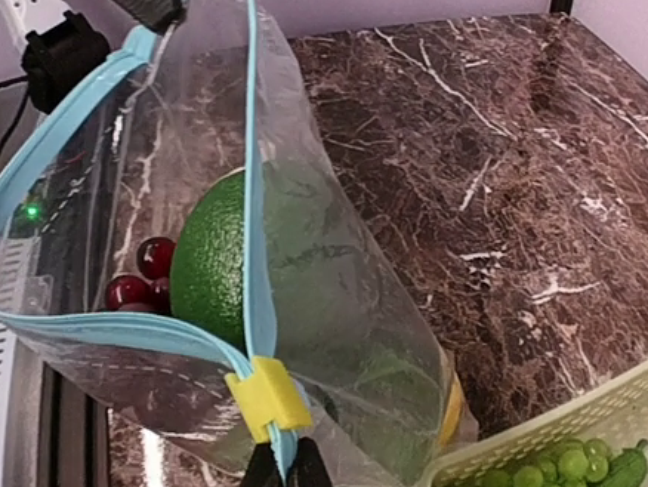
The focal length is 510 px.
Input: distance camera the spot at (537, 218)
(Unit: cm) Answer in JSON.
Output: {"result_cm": 44.9}
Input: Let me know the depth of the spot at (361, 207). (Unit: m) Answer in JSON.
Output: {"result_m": 0.462}
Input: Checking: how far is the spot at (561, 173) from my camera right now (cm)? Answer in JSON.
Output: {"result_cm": 48.4}
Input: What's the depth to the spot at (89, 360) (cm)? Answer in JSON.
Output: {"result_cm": 11.3}
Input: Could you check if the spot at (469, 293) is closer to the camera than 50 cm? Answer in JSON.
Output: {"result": true}
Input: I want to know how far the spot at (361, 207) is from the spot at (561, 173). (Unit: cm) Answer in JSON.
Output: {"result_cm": 21.6}
